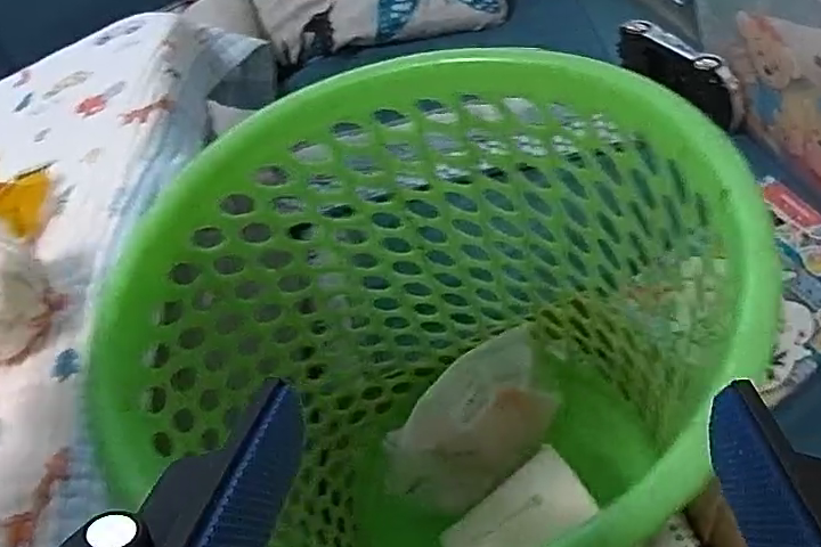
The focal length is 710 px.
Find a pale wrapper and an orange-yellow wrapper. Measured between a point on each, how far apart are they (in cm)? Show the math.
Pale wrapper: at (478, 407), depth ≈ 40.7 cm
Orange-yellow wrapper: at (17, 205), depth ≈ 32.1 cm
Offset across the image ≈ 28.0 cm
Depth offset = 40.7 - 32.1 = 8.6 cm
Straight-line distance = sqrt(offset across the image^2 + depth offset^2) = sqrt(28.0^2 + 8.6^2) = 29.3 cm
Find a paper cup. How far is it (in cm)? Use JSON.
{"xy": [523, 505], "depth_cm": 36.1}
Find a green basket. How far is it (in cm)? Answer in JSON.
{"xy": [156, 271], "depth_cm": 28.6}
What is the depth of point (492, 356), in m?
0.428
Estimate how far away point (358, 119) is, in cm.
35.0
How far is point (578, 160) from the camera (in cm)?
34.5
